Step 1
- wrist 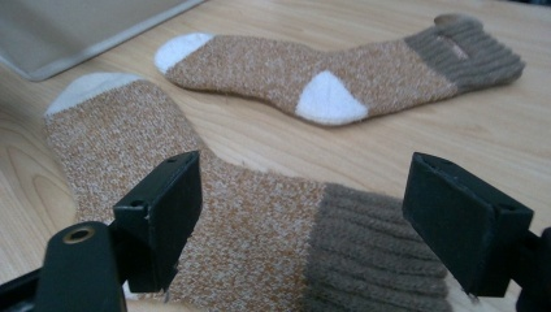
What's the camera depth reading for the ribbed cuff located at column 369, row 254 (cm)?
About 13.9 cm
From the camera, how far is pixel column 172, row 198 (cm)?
About 7.5 cm
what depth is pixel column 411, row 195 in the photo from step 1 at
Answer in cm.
About 9.3 cm
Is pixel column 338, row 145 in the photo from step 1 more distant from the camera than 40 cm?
No
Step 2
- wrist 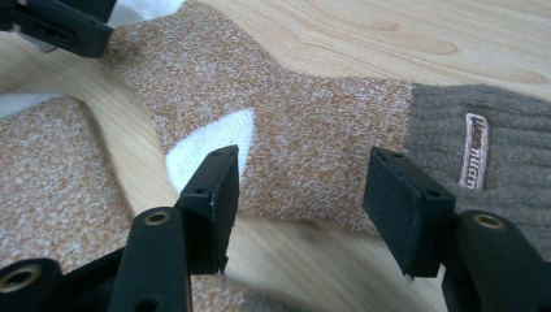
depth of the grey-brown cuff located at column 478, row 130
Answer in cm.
About 14.8 cm
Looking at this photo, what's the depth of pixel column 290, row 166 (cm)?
About 15.6 cm
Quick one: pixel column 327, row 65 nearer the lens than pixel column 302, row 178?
No
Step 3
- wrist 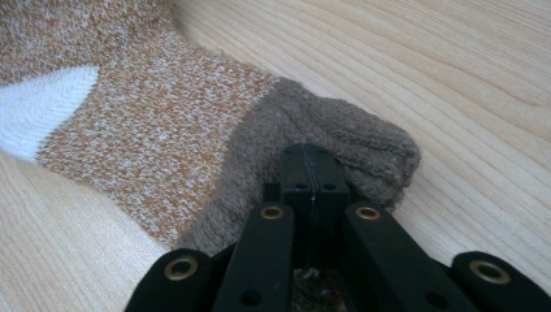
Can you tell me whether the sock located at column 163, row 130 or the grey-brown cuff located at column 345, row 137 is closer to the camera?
The grey-brown cuff
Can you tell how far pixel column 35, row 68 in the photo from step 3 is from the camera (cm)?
About 16.8 cm
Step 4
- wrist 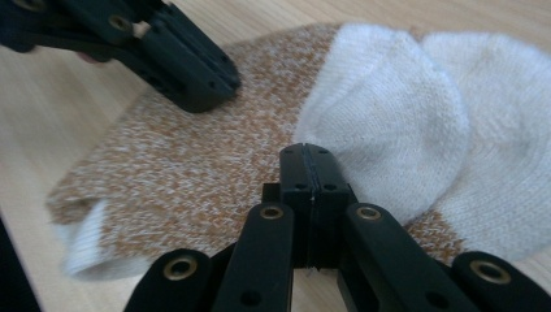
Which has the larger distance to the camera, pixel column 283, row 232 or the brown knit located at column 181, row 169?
The brown knit located at column 181, row 169
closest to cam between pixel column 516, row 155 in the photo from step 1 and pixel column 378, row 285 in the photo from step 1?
Pixel column 378, row 285 in the photo from step 1
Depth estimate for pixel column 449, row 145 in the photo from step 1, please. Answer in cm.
About 20.0 cm
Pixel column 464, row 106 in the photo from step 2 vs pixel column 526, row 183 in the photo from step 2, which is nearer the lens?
Pixel column 526, row 183 in the photo from step 2
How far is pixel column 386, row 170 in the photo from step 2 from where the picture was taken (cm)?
About 8.8 cm
